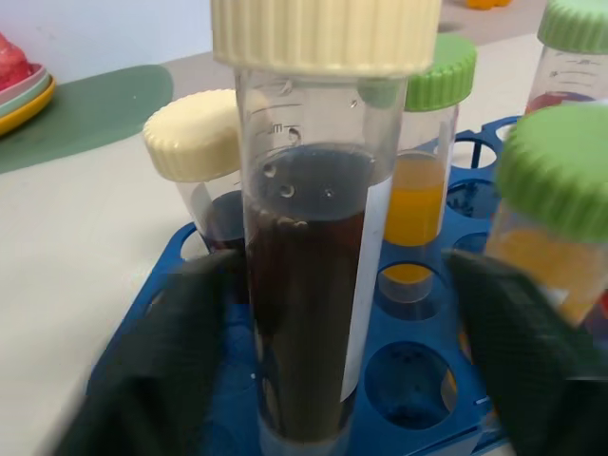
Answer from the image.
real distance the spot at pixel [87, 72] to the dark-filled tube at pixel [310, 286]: 56 cm
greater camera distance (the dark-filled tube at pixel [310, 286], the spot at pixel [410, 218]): the spot at pixel [410, 218]
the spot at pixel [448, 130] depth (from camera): 13 cm
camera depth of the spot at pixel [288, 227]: 7 cm
